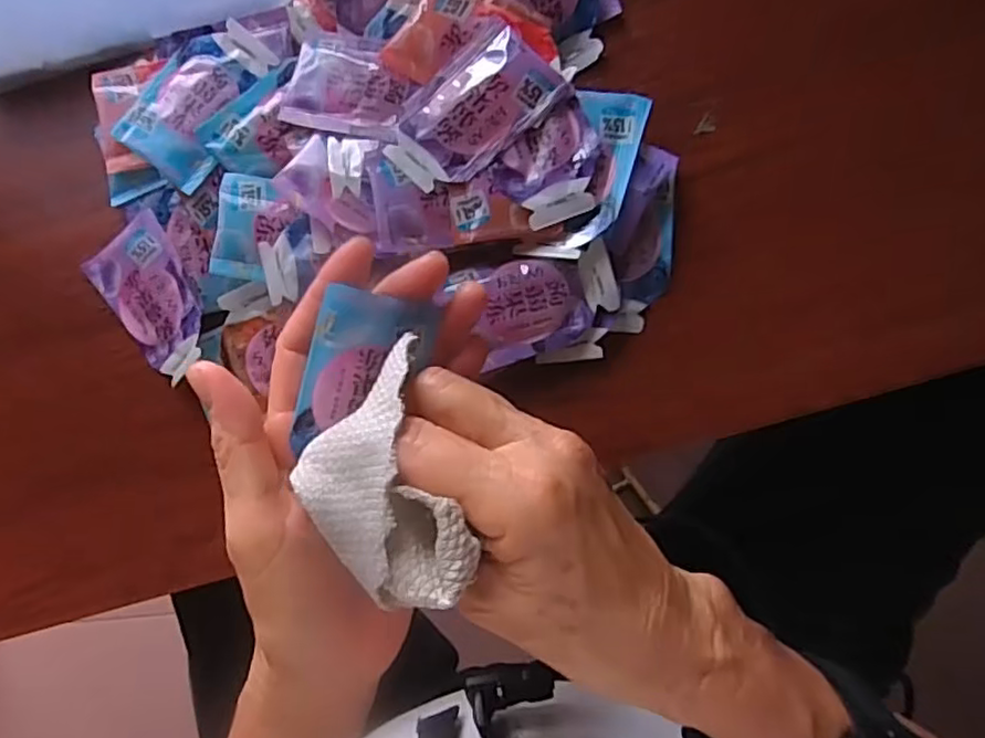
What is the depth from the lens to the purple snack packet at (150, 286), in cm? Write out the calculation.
Edge pixels: (113, 238), (198, 357)
True size across the view ≈ 7.0 cm
Apparent size = √((198 - 113)² + (357 - 238)²) = 146 px
Focal length ≈ 690 px
Distance from the camera = focal length × true size / apparent size = 690 × 7.0 / 146 = 33.1 cm
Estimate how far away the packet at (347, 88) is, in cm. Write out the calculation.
Edge pixels: (297, 59), (416, 89)
True size across the view ≈ 5.6 cm
Apparent size = √((416 - 297)² + (89 - 59)²) = 123 px
Distance from the camera = focal length × true size / apparent size = 690 × 5.6 / 123 = 31.4 cm
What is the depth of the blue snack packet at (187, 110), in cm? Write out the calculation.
Edge pixels: (236, 59), (149, 165)
True size across the view ≈ 6.4 cm
Apparent size = √((236 - 149)² + (165 - 59)²) = 137 px
Distance from the camera = focal length × true size / apparent size = 690 × 6.4 / 137 = 32.2 cm
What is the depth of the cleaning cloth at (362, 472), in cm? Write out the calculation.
Edge pixels: (383, 365), (455, 606)
True size across the view ≈ 7.9 cm
Apparent size = √((455 - 383)² + (606 - 365)²) = 252 px
Distance from the camera = focal length × true size / apparent size = 690 × 7.9 / 252 = 21.6 cm
